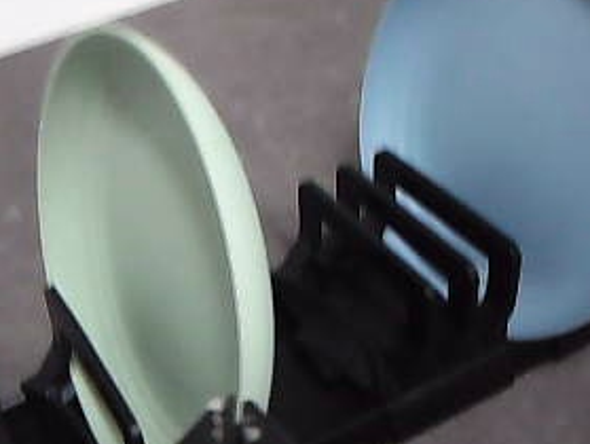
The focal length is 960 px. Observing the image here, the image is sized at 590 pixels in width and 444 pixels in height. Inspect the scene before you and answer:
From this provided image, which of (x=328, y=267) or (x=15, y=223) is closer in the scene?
(x=328, y=267)

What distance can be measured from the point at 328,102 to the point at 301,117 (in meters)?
0.027

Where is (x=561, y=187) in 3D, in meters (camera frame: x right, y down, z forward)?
(0.130, -0.017, 0.479)

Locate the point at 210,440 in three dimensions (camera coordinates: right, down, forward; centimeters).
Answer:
(-1.0, 2.6, 11.4)

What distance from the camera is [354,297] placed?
49.0 cm

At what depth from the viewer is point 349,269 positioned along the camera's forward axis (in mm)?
503

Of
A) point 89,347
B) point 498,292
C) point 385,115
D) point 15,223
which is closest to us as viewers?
point 89,347

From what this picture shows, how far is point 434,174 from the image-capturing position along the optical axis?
1.744 feet

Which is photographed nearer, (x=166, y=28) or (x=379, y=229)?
(x=379, y=229)

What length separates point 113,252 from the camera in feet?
1.491

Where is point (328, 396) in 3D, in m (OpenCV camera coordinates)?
(0.016, 0.084, 0.464)

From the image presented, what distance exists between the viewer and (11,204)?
2.046ft

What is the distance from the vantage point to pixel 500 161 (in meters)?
0.507

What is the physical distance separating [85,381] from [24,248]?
161mm

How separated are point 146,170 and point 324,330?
0.130 m

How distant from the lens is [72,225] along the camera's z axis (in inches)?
18.14

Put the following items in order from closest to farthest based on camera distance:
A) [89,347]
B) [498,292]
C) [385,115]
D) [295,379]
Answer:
[89,347] → [498,292] → [295,379] → [385,115]

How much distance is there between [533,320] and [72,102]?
0.780 feet

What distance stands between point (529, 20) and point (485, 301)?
0.154 meters

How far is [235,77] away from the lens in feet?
2.418

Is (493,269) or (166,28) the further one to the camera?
(166,28)

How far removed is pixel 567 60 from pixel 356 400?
0.196 meters

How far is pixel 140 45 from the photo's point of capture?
0.351 m
